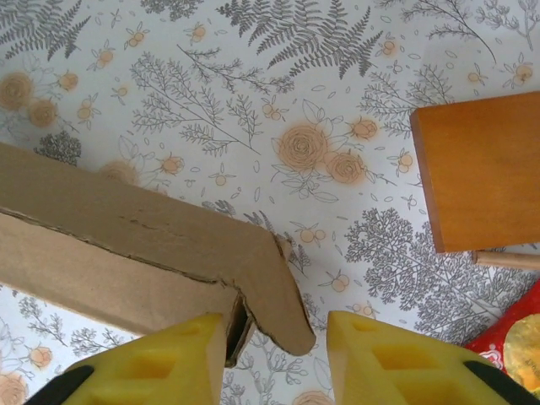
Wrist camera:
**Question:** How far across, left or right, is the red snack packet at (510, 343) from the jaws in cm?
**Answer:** Estimate: 17.4cm right.

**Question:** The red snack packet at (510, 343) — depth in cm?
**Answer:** Close to 23.8cm.

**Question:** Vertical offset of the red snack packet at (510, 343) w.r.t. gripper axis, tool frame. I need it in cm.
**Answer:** 12.2cm down relative to the gripper axis.

